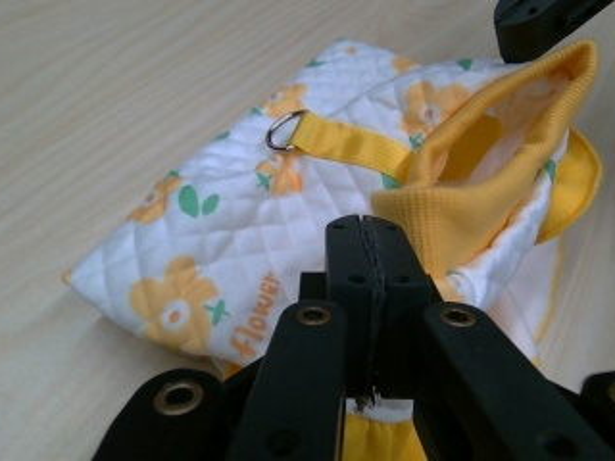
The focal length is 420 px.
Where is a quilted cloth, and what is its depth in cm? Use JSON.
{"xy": [191, 273], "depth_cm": 14.2}
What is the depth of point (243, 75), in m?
0.25
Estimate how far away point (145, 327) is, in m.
0.14
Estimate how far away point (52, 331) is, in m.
0.15
